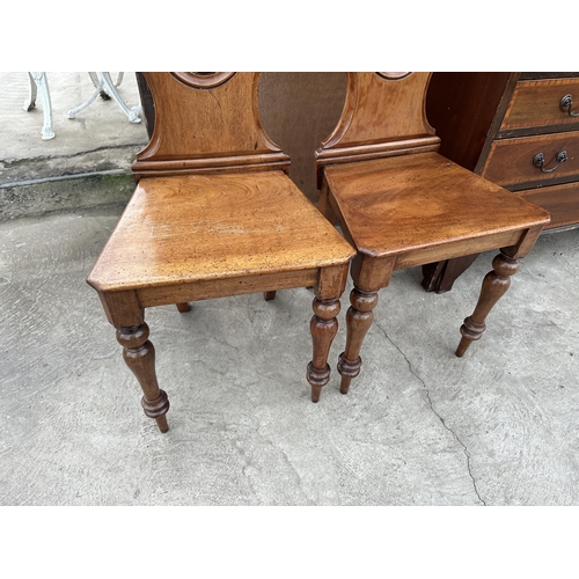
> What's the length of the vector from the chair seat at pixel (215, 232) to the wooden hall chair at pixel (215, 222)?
3.2 cm
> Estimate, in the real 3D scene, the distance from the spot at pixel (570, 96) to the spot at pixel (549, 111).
5.5 cm
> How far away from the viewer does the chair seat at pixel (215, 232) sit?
102.8 cm
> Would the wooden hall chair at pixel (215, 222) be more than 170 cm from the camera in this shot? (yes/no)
no
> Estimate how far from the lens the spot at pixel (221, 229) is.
103.5 cm
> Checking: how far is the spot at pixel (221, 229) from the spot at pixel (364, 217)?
28.4 cm
